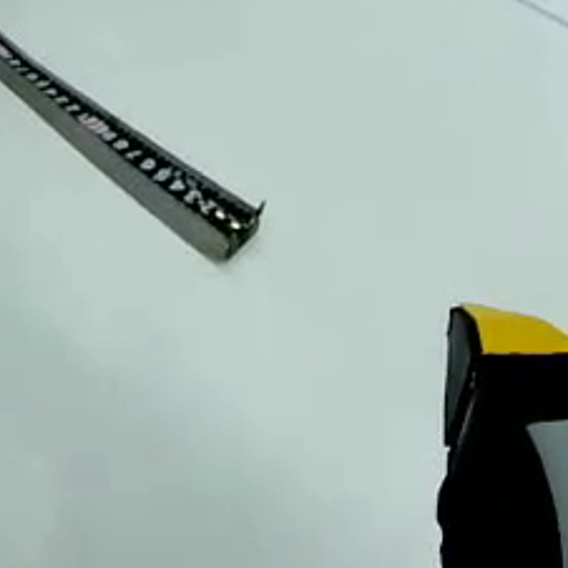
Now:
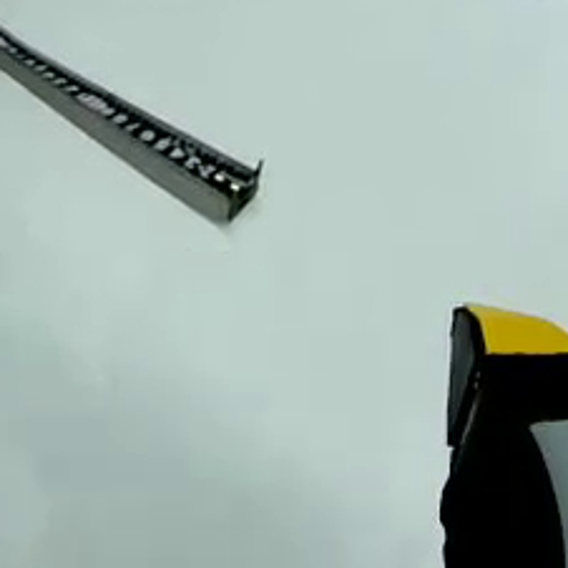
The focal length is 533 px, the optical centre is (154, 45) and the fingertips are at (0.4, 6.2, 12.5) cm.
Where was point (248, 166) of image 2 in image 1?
[250, 205]
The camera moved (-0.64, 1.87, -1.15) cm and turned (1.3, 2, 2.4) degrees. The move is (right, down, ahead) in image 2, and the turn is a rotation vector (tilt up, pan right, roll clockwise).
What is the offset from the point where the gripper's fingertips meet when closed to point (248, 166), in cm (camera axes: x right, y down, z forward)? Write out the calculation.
Same point in image 1: (250, 205)
Lens distortion: small
With the camera's turn undone = (250, 205) rotated by (-1.3, -2, -2.4) degrees = (238, 213)
Shift in y = 213 − 166 = 47 px
Pixels from centre = 213 − 45 = 168 px
Depth = (focal length × move down − pixels from centre × move ahead) / shift = (533 × 1.87 − 168 × (-1.15)) / 47 = (996.71 − (-193.2)) / 47 = 1189.91 / 47 = 25.3 cm
Right of the camera ≈ 4.6 cm
Down from the camera ≈ 5.9 cm
Offset = (right, down, depth) − fingertips = (4.6, 5.9, 25.3) − (0.4, 6.2, 12.5) = (4.2, -0.3, 12.8) cm
Between the fingers? no
